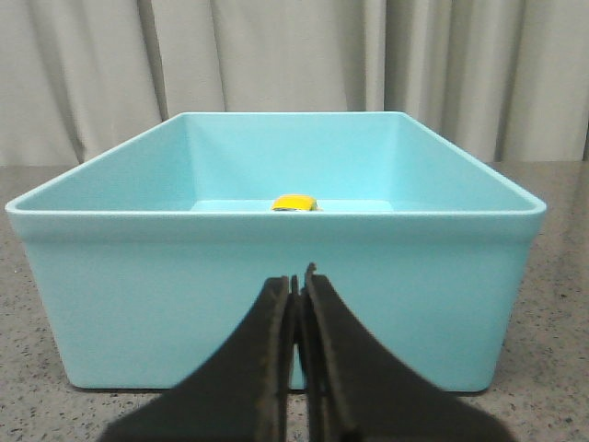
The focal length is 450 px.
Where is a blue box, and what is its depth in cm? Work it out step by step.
Position in the image: (154, 241)
Opposite edges: (25, 247), (527, 252)
Size in pixels = √((527 - 25)² + (252 - 247)²) = 502 px
Physical size ≈ 21.7 cm
Distance from the camera = focal length × physical size / size in pixels = 450 × 21.7 / 502 = 19.5 cm
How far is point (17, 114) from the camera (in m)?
0.666
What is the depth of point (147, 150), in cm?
36.8
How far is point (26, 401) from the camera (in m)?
0.228
